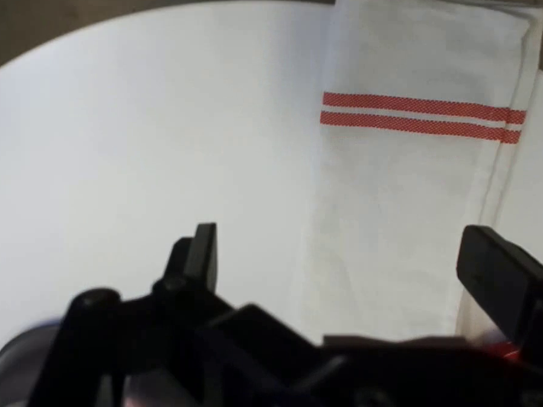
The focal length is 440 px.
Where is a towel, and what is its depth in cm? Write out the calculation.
Pixel: (430, 66)
Edges: (319, 160), (505, 182)
Size in the image = √((505 - 319)² + (182 - 160)²) = 187 px
Actual size ≈ 14.2 cm
Depth = focal length · actual size / size in the image = 440 · 14.2 / 187 = 33.4 cm
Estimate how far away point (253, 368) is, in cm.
8.4
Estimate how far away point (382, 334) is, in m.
0.403
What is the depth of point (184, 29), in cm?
32.5
